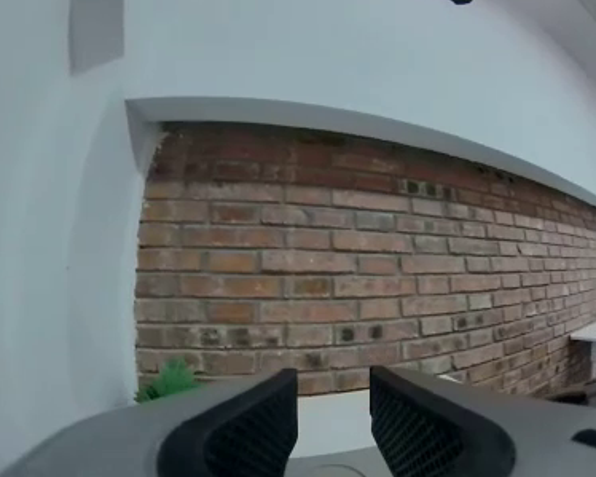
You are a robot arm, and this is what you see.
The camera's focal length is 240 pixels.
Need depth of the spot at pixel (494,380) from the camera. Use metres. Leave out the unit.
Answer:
0.562
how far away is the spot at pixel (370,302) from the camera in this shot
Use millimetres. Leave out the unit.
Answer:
574
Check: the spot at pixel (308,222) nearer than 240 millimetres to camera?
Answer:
no
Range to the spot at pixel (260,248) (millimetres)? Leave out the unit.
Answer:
570
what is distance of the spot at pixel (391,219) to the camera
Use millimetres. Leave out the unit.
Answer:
628
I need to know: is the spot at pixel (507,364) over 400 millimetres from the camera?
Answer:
yes
